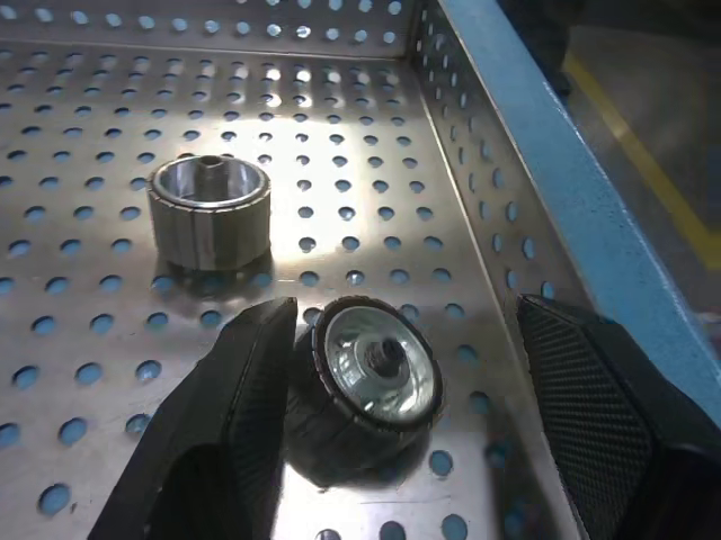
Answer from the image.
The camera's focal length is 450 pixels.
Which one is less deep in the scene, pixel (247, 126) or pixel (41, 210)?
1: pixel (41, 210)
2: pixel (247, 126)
1
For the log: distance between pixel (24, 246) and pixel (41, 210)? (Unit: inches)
0.6in.
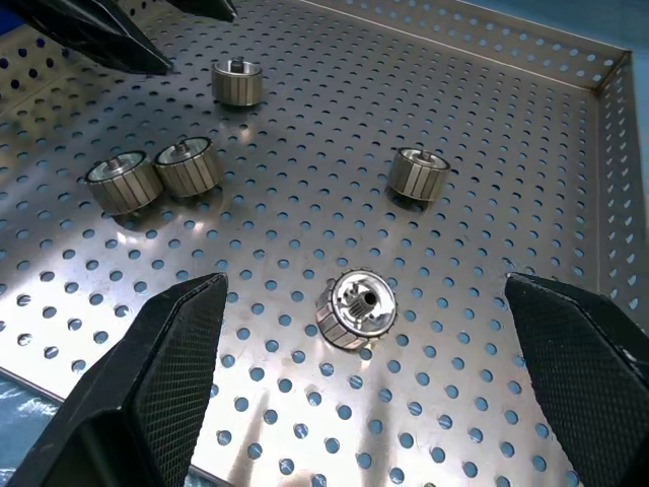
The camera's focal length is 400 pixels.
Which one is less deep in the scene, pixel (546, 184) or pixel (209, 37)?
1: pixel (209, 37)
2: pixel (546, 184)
2
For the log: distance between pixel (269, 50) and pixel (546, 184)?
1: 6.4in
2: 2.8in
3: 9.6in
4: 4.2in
3
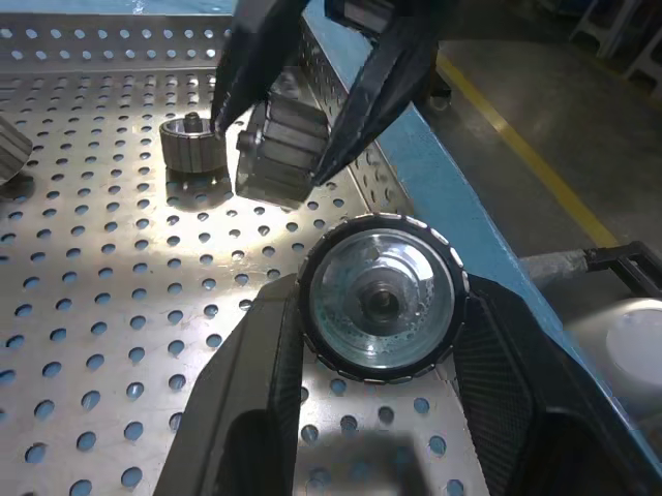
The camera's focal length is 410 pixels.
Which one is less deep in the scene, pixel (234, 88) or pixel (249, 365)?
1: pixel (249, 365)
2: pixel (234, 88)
1
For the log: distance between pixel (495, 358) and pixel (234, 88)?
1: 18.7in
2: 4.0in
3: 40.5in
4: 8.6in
2
